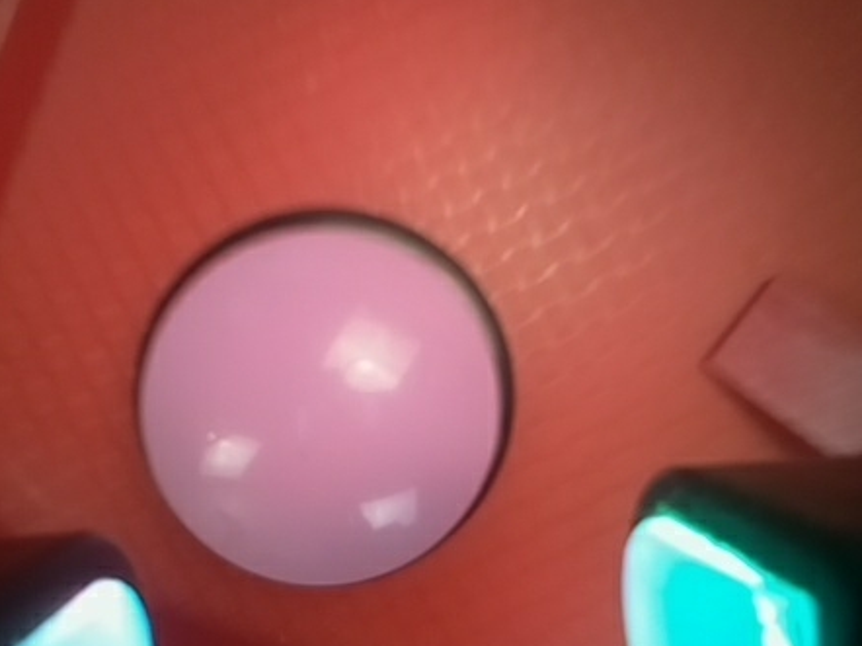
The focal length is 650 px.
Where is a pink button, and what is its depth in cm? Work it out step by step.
Position in the image: (320, 401)
Opposite edges: (137, 399), (509, 399)
Size in the image = 509 - 137 = 372 px
Real size ≈ 7.3 cm
Distance from the camera = focal length · real size / size in the image = 650 · 7.3 / 372 = 12.8 cm
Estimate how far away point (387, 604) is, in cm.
15.8
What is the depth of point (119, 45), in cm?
15.6
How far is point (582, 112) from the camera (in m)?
0.162
